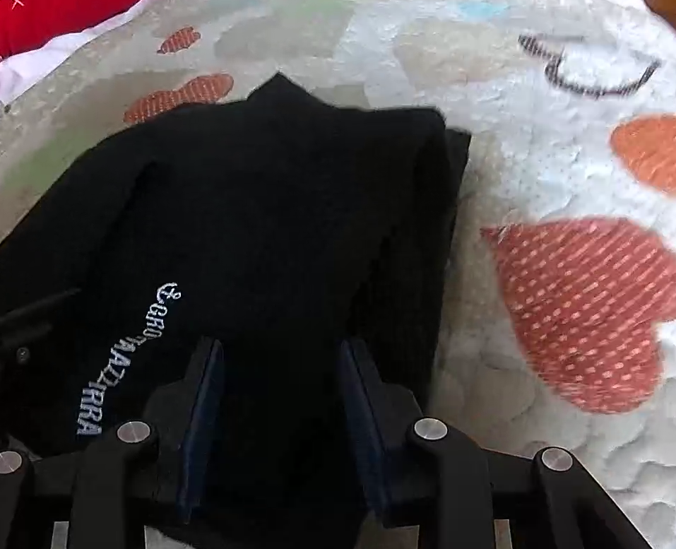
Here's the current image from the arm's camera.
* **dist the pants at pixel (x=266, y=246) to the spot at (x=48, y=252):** 9 centimeters
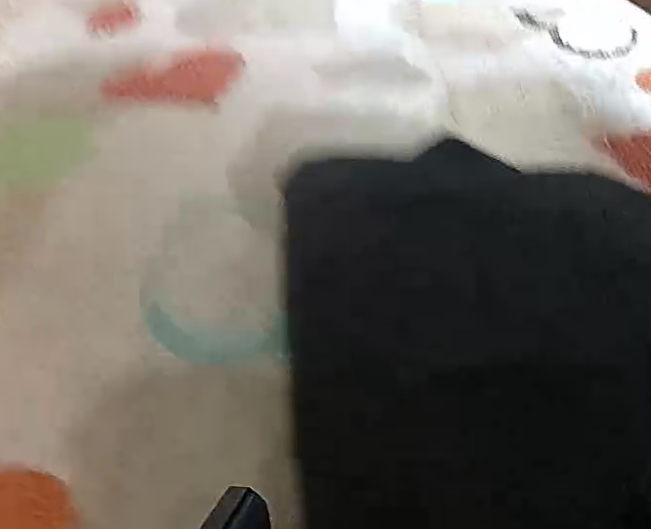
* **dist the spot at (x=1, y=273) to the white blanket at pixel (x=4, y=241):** 2 centimeters
